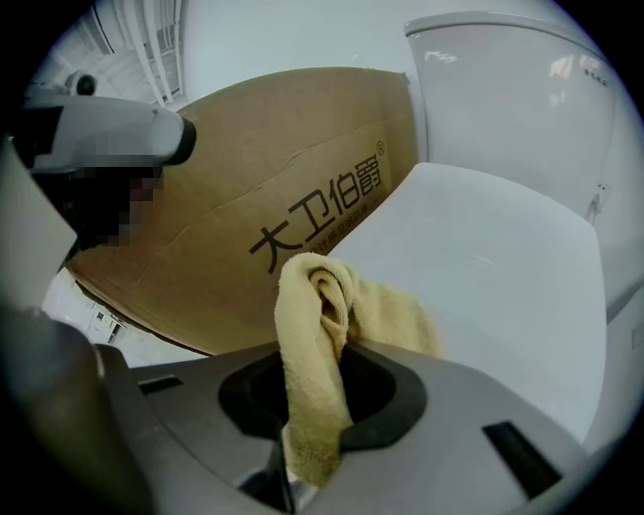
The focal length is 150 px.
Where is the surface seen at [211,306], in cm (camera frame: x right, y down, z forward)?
(-19.3, 8.1, 22.2)

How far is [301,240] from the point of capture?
0.287 m

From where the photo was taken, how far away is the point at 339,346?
0.281ft

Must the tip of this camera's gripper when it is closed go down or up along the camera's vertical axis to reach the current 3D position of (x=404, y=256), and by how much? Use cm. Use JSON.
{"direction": "up", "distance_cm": 5.6}

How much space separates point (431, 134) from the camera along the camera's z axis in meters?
0.220

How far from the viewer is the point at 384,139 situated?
30.7cm

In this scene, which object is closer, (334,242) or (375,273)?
(375,273)

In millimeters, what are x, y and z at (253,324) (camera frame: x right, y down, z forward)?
(-148, 136, 288)

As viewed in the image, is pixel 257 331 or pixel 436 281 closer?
pixel 436 281

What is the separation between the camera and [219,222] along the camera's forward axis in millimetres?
188

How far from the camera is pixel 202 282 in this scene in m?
0.200

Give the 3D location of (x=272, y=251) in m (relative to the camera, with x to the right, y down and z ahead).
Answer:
(-0.090, -0.013, 0.259)

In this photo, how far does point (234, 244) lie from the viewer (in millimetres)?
214

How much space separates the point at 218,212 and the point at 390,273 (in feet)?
0.768

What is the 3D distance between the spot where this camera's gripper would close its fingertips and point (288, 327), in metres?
0.038

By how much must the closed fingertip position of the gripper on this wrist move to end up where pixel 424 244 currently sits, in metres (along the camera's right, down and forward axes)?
(0.126, -0.070, 0.054)

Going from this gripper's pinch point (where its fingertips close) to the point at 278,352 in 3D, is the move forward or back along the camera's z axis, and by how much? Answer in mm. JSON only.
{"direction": "back", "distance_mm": 31}

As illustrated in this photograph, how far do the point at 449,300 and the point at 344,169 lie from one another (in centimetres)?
28.4

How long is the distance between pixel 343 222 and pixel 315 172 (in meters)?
0.129

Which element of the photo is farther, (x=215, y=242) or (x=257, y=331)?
(x=257, y=331)

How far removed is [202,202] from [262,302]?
0.669 feet

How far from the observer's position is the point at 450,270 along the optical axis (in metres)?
0.132

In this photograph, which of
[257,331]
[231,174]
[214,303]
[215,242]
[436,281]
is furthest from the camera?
[257,331]

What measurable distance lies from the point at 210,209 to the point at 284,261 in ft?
0.492

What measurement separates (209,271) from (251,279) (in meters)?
0.071

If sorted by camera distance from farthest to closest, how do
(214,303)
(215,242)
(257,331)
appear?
(257,331) > (214,303) > (215,242)

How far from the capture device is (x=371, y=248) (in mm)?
187
